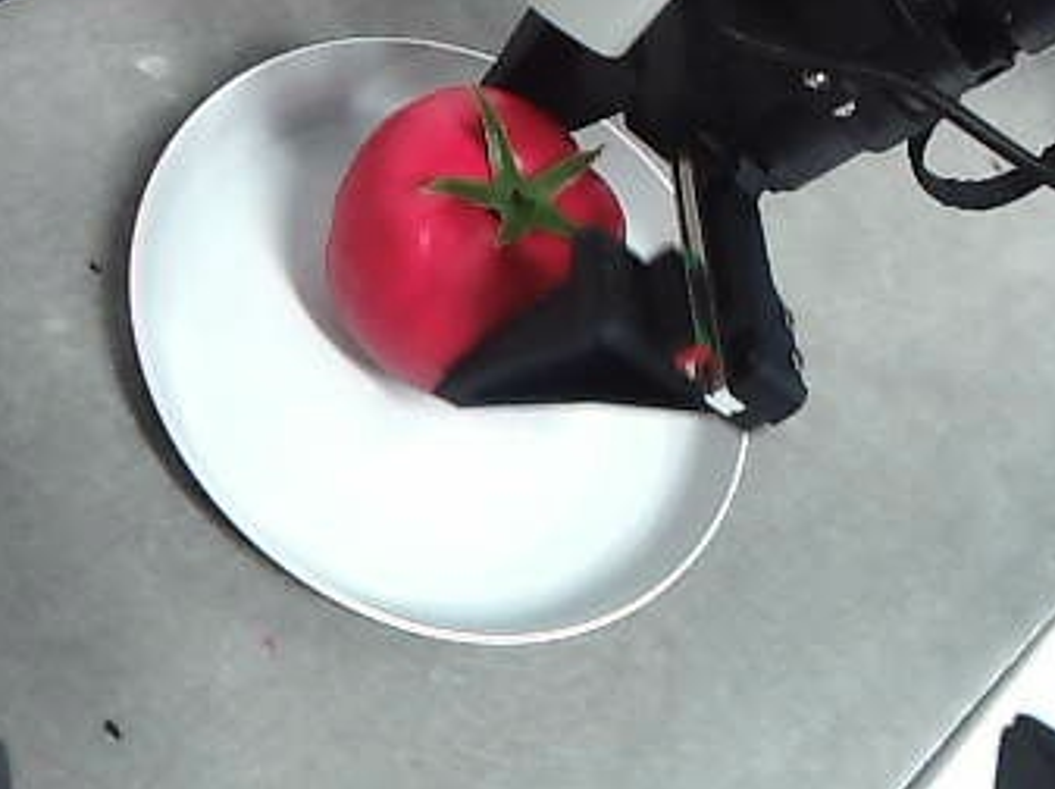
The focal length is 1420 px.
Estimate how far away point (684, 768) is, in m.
0.397
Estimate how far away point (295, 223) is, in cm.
40.7
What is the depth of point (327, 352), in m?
0.396
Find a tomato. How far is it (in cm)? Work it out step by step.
Location: (468, 192)
Edges: (341, 311), (561, 130)
Apparent size = sqrt((561 - 341)**2 + (311 - 130)**2) = 285 px
Physical size ~ 7.3 cm
Distance = focal length * physical size / apparent size = 1420 * 7.3 / 285 = 36.4 cm
